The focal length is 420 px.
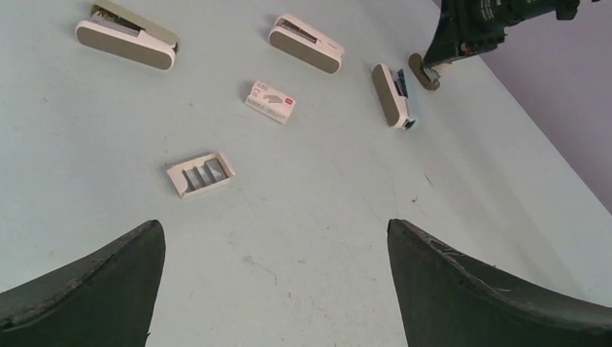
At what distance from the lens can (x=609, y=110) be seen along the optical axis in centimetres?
70.7

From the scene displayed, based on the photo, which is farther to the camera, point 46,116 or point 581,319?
point 46,116

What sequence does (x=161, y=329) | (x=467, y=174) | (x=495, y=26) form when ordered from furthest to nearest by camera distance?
(x=467, y=174), (x=495, y=26), (x=161, y=329)

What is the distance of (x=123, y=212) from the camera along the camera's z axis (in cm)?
37.0

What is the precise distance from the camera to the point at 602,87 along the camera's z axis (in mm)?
705

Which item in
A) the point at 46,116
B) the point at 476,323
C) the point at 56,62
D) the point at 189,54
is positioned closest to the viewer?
the point at 476,323

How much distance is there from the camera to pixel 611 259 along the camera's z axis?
2.089 ft

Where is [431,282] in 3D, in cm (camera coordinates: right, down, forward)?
(3.2, 2.8, 10.9)

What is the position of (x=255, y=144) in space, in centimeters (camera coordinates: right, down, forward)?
(-5.8, -3.3, 47.3)

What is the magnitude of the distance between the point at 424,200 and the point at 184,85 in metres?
0.326

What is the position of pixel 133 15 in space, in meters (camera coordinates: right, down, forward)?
(-0.196, -0.180, 0.463)

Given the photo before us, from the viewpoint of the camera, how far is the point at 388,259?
0.468m

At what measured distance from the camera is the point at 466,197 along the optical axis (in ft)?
1.886

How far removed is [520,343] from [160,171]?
383 millimetres

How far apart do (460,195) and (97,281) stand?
54.5 cm

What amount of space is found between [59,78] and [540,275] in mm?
619

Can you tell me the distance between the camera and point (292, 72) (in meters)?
0.561

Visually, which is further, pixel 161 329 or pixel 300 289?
pixel 300 289

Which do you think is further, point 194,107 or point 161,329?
point 194,107

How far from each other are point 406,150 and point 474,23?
0.594 feet

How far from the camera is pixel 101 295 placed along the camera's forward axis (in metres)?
0.093

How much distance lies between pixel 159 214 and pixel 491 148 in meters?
0.507

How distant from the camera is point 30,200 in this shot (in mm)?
341
